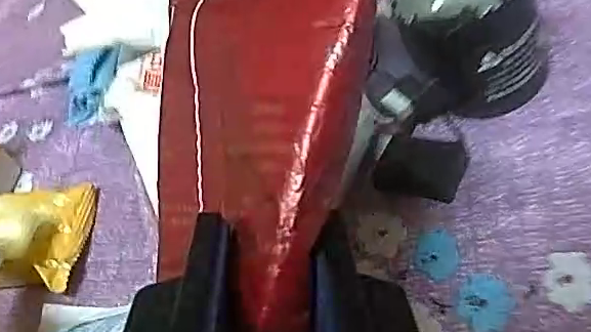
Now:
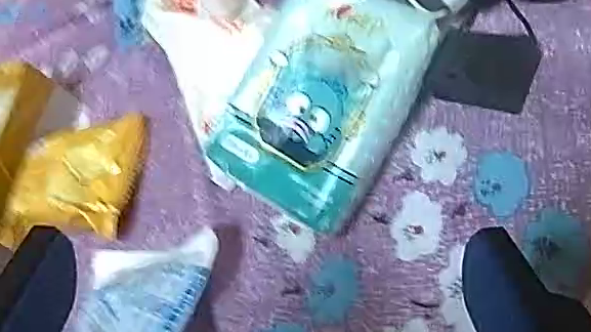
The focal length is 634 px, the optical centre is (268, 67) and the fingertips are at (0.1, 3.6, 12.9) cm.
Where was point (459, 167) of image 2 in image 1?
[400, 242]
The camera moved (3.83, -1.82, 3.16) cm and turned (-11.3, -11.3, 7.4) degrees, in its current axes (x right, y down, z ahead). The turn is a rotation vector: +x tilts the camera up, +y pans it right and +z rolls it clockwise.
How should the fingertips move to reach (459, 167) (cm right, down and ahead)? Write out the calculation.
In image 1: (400, 242)
Lens distortion: small
With the camera's turn undone = (400, 242) rotated by (11.3, 11.3, -7.4) degrees = (546, 93)
Parallax in x = 546 - 459 = 87 px
Pixels from centre = 546 - 268 = 278 px
Depth = (focal length * move right - pixels from centre * move ahead) / parallax = (634 * 3.83 - 278 * 3.16) / 87 = (2428.22 - 878.48) / 87 = 1549.74 / 87 = 17.8 cm
Right of the camera: about 5.6 cm
Down from the camera: about 2.9 cm
Offset = (right, down, depth) - fingertips = (5.6, 2.9, 17.8) - (0.1, 3.6, 12.9) = (5.5, -0.7, 4.9) cm
Between the fingers? no
